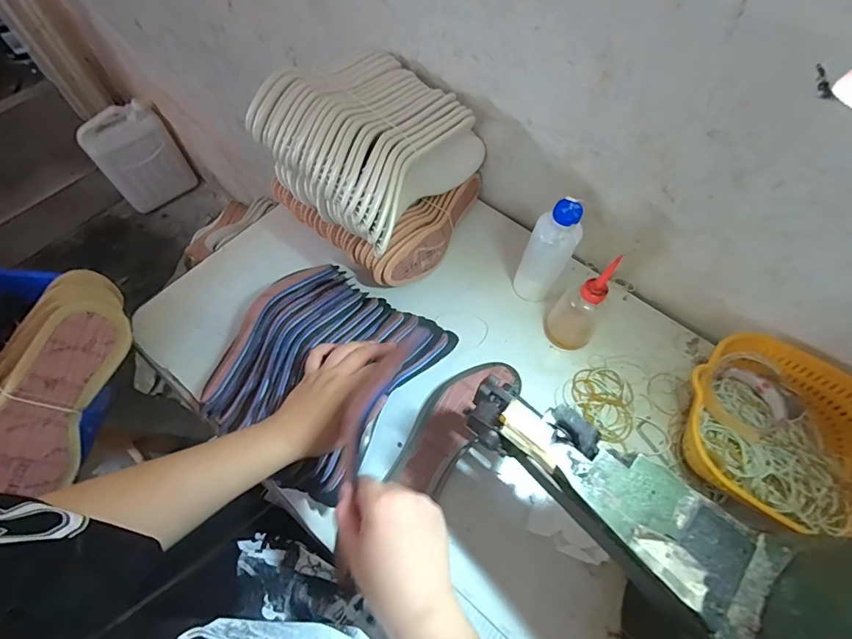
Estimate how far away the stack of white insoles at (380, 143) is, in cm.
56.5
